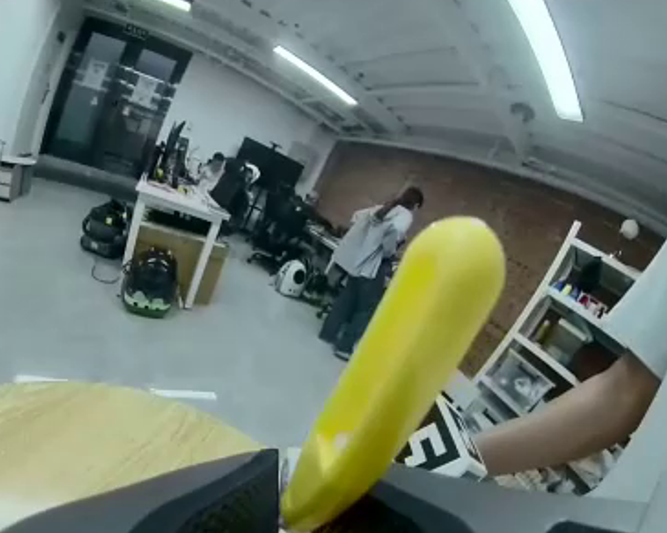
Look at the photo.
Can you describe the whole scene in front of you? You are looking across a tilted view of an office or lab, with a smooth yellow rounded object up close near your gripper. Behind it are desks with equipment, bags on a grey floor, a person standing by a desk and a brick wall. Someone's arm reaches in from the right, and part of a round wooden-looking surface is at the lower left.
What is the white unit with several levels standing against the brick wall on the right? It is a shelving unit holding various items and containers.
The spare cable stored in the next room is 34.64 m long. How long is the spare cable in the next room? 34.64 m
Can you tell how far the point at 481,411 is from the camera? Approximately 2.13 m
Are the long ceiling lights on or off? They're on.
